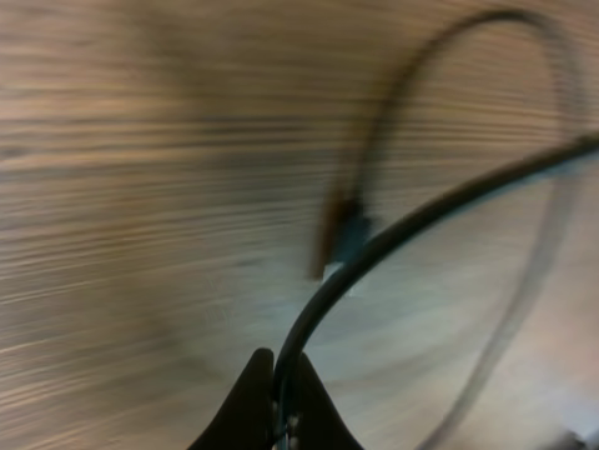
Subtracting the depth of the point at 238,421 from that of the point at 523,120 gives 10.4 cm.
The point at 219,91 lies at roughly 9.6 cm from the camera.
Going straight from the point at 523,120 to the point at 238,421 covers 16.1 cm.
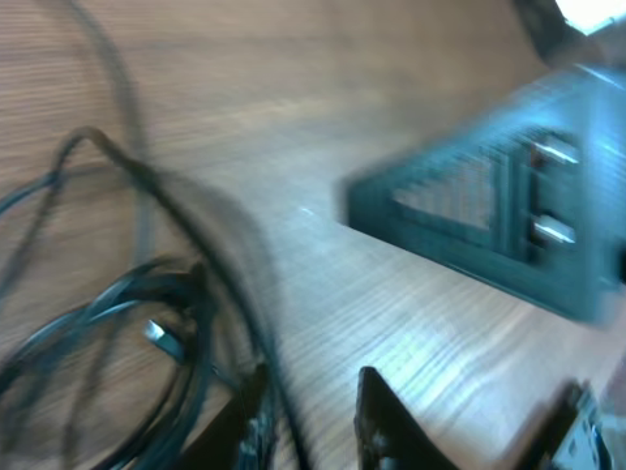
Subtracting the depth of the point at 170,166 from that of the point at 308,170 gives 5.4 cm.
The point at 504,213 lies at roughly 11.4 cm from the camera.
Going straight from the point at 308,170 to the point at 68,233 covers 14.6 cm.
